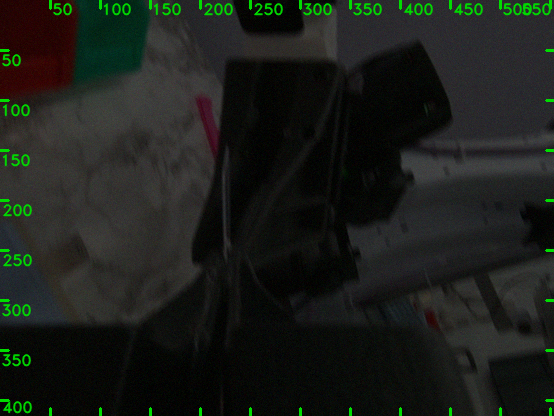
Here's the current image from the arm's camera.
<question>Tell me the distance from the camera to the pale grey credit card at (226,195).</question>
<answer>18.3 cm.</answer>
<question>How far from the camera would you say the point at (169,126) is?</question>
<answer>49.6 cm.</answer>
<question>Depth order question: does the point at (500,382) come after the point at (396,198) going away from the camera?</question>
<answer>Yes.</answer>
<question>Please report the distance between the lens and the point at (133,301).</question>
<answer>33.1 cm.</answer>
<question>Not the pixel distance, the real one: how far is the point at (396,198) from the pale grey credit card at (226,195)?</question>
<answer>21.1 cm.</answer>
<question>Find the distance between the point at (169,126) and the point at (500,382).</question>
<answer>263.1 cm.</answer>
